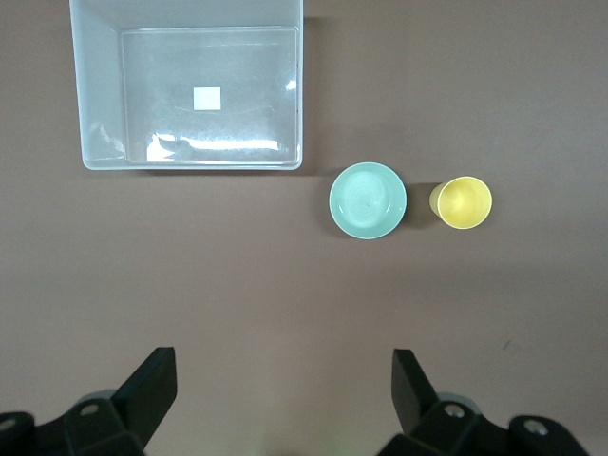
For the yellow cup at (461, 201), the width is 83 millimeters.
